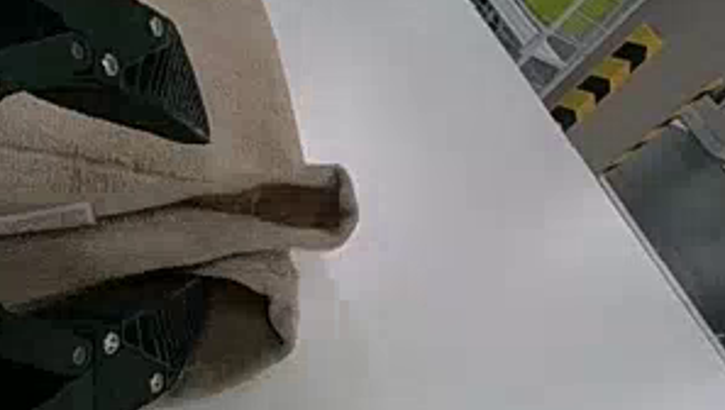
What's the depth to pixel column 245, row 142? 25.5 cm
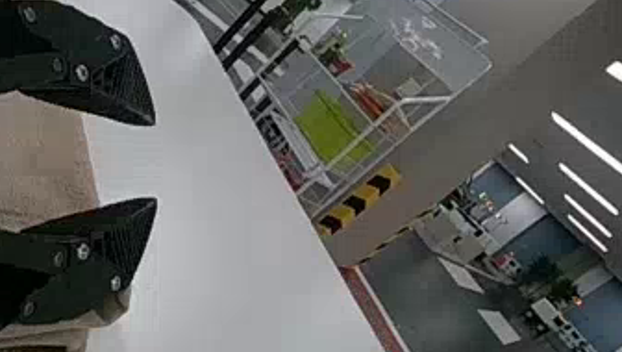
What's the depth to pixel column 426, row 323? 380.2 cm
